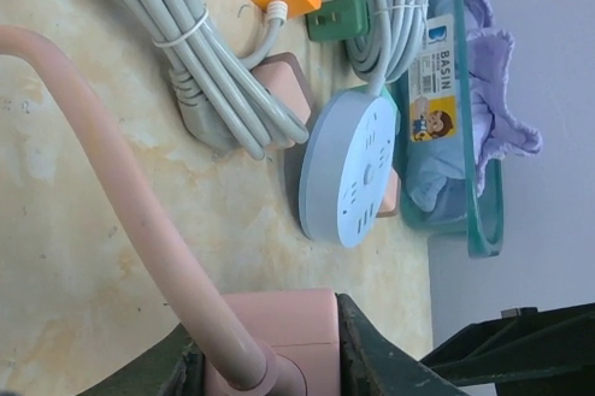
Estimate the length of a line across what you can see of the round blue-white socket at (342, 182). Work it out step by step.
Physical size ~ 9.9 cm
Edges: (329, 241), (363, 94)
Apparent size = sqrt((363 - 329)**2 + (241 - 94)**2) = 151 px
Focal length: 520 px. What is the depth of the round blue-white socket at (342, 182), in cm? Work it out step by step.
Depth = focal length * physical size / apparent size = 520 * 9.9 / 151 = 34.1 cm
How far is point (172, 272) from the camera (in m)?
0.08
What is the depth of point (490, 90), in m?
0.59
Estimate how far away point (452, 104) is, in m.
0.52
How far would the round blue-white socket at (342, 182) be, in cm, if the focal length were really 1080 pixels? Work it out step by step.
Depth = focal length * physical size / apparent size = 1080 * 9.9 / 151 = 70.8 cm
